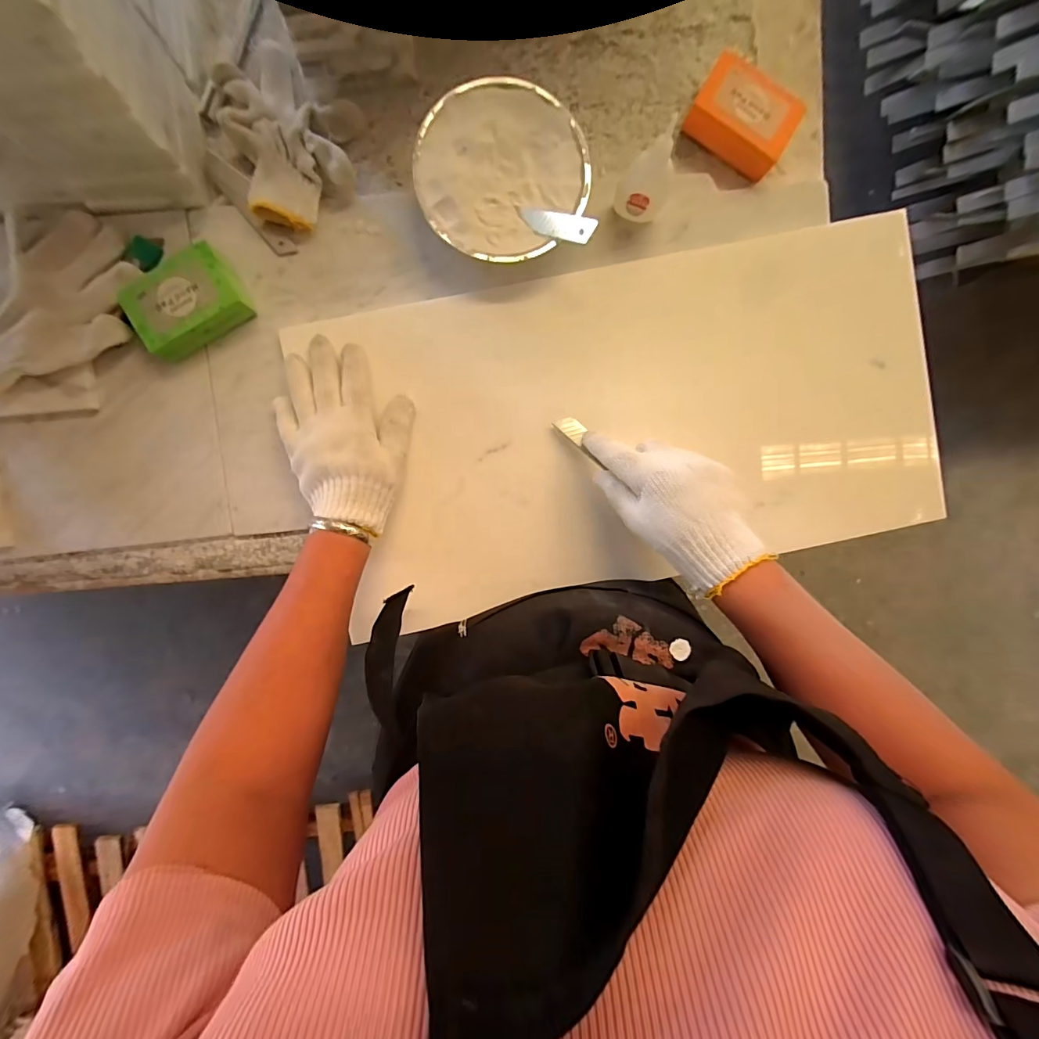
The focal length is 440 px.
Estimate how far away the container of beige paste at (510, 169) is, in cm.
39.9
